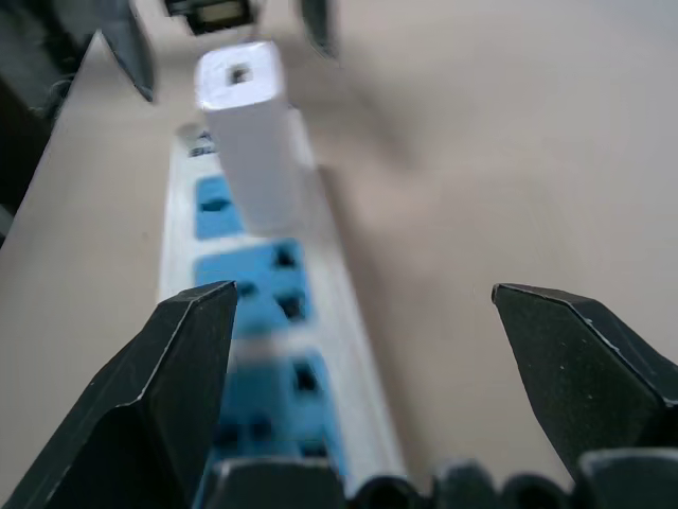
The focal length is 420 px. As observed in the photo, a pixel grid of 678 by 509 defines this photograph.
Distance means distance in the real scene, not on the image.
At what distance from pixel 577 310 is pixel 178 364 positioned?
6.9cm

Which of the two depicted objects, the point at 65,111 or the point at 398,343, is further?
the point at 65,111

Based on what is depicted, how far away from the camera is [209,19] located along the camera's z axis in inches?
8.57

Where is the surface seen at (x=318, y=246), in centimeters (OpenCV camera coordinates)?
(-0.5, -0.2, 13.9)

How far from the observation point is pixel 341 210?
7.22 inches

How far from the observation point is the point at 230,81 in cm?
11.9

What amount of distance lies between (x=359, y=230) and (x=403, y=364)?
6.3 centimetres

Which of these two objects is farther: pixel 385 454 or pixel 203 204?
pixel 203 204

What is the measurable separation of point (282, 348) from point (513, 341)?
0.192ft

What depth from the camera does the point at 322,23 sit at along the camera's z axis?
6.69 inches

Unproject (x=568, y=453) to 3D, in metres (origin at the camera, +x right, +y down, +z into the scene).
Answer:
(0.043, 0.036, 0.075)

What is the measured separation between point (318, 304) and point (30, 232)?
0.154m

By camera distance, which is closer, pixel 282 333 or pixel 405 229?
pixel 282 333

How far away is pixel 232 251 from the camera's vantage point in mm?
137

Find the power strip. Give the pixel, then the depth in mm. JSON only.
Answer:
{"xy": [265, 349], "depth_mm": 114}

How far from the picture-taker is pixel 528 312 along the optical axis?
8.9 centimetres

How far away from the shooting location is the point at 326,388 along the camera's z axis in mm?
107

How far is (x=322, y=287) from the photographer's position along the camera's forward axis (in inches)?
5.03
